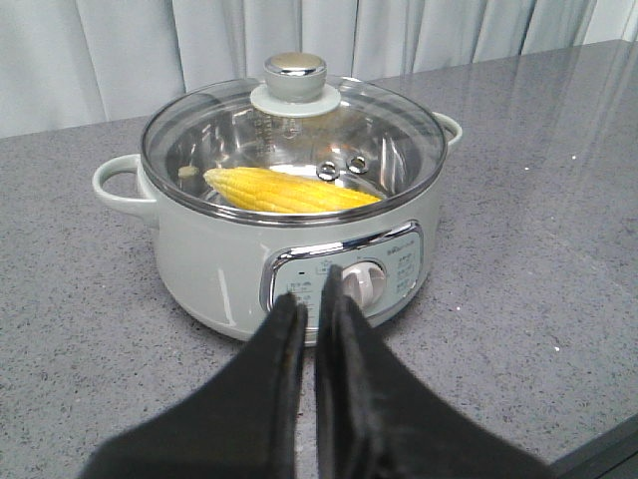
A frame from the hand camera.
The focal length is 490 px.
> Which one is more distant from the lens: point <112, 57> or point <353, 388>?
point <112, 57>
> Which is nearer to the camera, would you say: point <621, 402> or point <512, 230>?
point <621, 402>
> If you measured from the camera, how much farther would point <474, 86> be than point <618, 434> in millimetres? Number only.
512
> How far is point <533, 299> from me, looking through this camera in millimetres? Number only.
436
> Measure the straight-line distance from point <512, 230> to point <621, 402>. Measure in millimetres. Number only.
204
